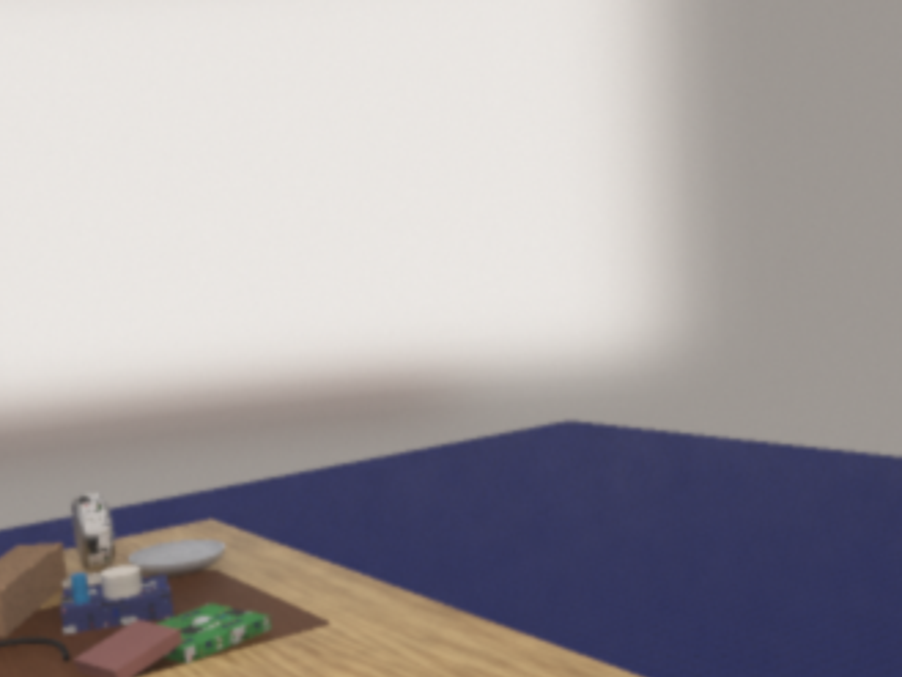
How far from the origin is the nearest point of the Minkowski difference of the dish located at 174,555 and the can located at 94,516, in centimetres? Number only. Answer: 2.4
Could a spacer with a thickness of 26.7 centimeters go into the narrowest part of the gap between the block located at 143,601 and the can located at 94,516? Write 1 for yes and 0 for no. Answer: 0
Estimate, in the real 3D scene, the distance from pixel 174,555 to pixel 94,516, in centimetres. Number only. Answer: 10.4
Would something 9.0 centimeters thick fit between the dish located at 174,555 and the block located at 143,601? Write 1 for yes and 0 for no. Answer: 0
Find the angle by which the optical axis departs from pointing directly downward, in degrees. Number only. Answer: 86
